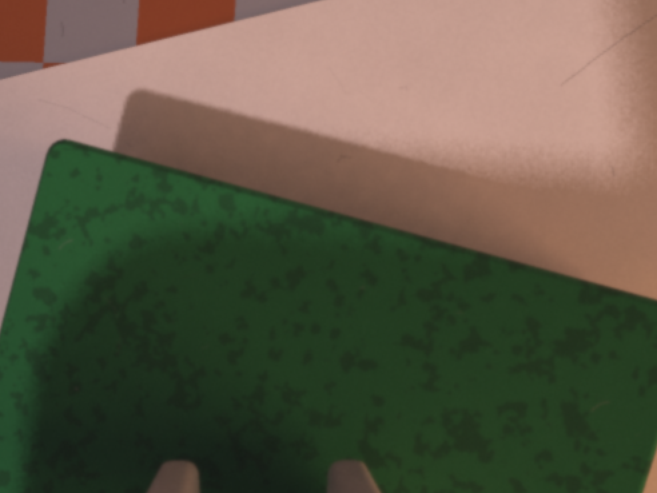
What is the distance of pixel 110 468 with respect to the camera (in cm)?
10.4

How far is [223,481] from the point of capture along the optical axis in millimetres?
102

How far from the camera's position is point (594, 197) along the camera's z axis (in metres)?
0.128

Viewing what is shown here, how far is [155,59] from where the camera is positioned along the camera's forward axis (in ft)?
0.444

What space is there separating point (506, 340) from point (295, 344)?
0.031 m

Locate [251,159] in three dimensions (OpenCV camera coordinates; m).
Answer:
(-0.016, -0.017, 0.133)

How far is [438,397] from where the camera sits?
3.93 inches

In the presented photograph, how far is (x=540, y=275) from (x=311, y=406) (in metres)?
0.038

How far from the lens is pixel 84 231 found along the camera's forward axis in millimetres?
105

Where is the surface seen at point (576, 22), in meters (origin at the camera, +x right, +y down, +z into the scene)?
(0.045, -0.041, 0.129)

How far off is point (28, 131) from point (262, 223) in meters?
0.067

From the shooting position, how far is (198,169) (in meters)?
0.134

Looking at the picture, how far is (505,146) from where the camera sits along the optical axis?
13.0 cm

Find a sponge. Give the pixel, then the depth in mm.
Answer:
(310, 377), 101 mm
